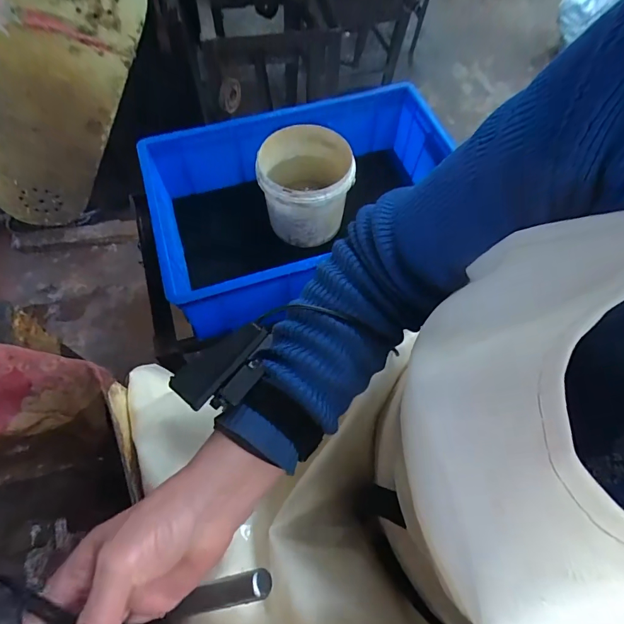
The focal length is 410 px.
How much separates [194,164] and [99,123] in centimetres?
46.7

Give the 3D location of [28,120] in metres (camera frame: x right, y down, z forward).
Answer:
(-0.718, -0.486, 1.037)

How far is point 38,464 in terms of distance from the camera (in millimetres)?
507

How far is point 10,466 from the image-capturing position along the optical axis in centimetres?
48.9

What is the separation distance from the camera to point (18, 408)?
0.415 m

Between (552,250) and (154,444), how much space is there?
14.19 inches

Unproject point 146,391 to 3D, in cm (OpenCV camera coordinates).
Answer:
(-19.4, 9.4, 48.0)

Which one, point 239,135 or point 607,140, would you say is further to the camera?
point 239,135

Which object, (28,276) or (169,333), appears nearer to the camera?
(169,333)

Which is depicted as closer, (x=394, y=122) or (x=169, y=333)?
(x=169, y=333)

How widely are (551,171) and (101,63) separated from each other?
110.7 cm

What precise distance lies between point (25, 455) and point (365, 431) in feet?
1.356

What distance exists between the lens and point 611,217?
0.168m

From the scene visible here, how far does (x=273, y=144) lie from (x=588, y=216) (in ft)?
1.977

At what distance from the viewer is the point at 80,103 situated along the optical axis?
1.019 metres

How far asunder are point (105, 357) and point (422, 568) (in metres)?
1.325

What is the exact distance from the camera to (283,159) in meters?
0.738

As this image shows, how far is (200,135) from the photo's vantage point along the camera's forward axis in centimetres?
75.6

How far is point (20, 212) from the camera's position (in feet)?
4.185

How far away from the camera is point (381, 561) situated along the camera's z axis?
38.3 centimetres

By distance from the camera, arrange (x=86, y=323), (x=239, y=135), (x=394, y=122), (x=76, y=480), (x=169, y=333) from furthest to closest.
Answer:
(x=86, y=323), (x=394, y=122), (x=239, y=135), (x=169, y=333), (x=76, y=480)

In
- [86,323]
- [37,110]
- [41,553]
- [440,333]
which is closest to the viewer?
[440,333]

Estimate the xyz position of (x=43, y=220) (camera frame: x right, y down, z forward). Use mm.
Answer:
(-869, -297, 1327)
